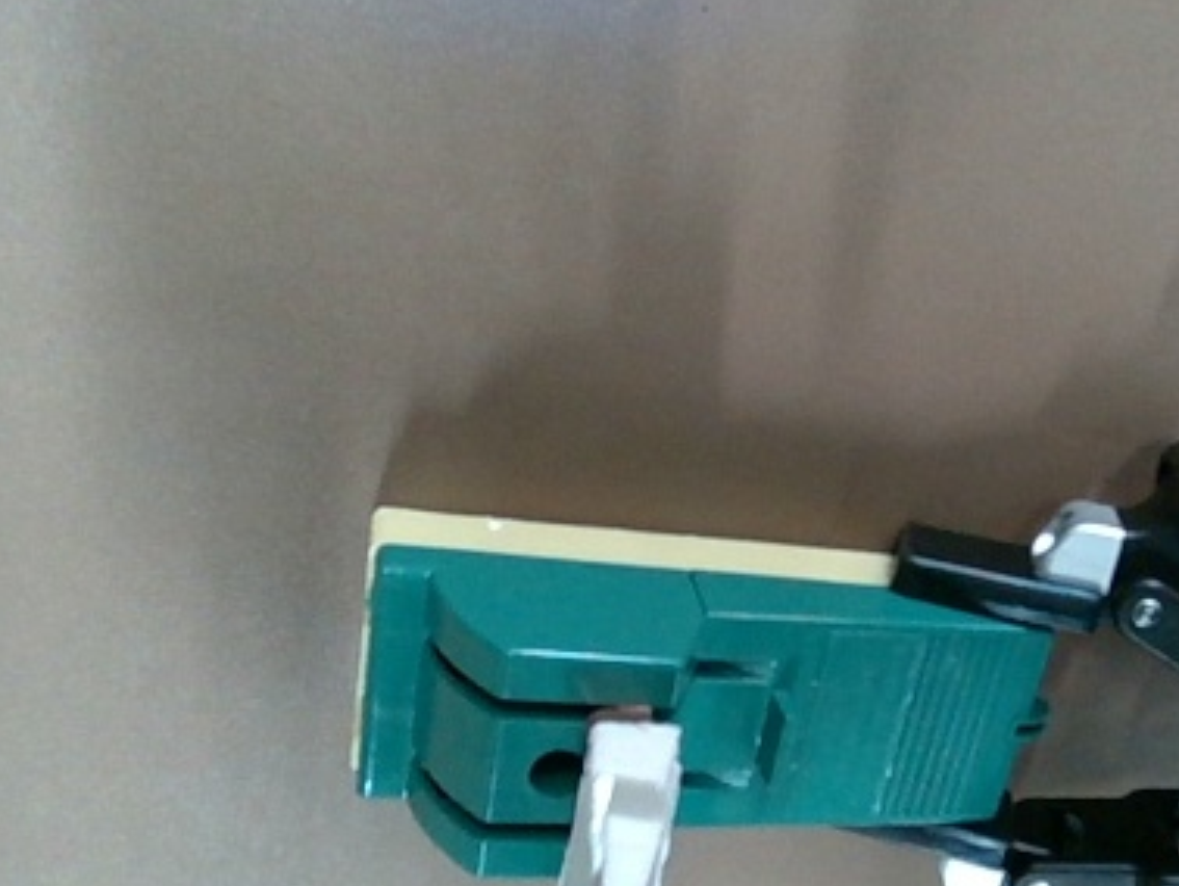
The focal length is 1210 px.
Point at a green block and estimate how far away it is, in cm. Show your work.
Location: (834, 703)
Endpoints: (362, 702), (1015, 757)
Size in pixels = √((1015 − 362)² + (757 − 702)²) = 655 px
Actual size ≈ 11.7 cm
Depth = focal length × actual size / size in pixels = 1210 × 11.7 / 655 = 21.6 cm
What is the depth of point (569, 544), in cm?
20.8
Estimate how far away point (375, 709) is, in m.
0.191
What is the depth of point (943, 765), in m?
0.222
